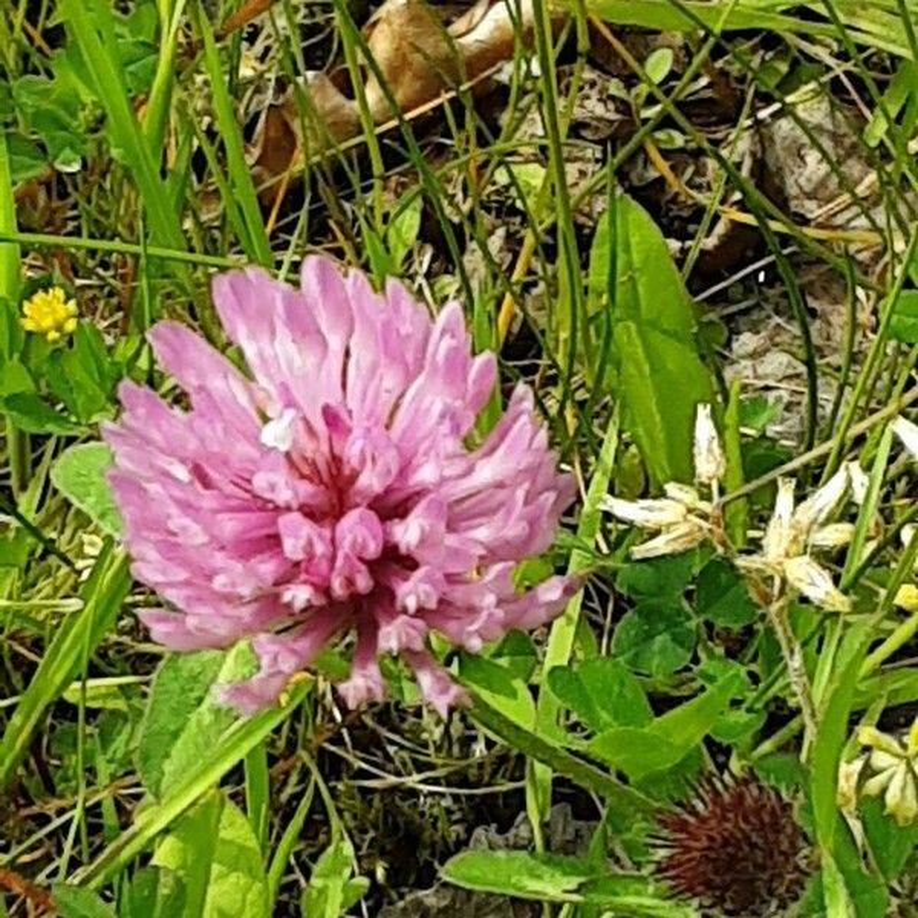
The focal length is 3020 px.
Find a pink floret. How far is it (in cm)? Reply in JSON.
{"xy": [334, 487], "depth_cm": 19.7}
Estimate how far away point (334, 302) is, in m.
0.198
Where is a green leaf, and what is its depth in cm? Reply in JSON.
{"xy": [652, 343], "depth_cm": 24.1}
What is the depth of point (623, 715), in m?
0.217
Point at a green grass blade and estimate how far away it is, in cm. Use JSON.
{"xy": [569, 625], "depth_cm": 23.0}
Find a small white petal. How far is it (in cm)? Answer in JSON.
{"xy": [647, 511], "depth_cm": 20.8}
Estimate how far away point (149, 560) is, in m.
0.193
